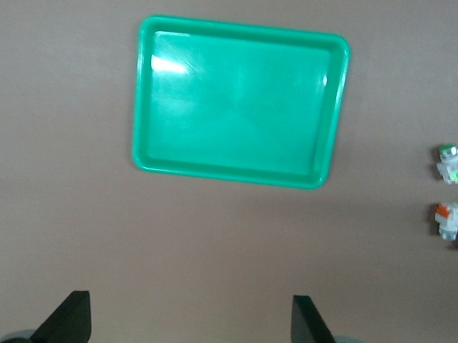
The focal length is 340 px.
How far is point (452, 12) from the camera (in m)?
0.547
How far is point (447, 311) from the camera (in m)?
0.679
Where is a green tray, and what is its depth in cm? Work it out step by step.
Position in the image: (239, 102)
Opposite edges: (136, 91), (339, 113)
Size in the image = √((339 − 136)² + (113 − 91)²) = 204 px
Real size ≈ 34.0 cm
Distance = focal length × real size ÷ size in the image = 340 × 34.0 ÷ 204 = 56.7 cm
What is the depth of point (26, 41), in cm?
56.9
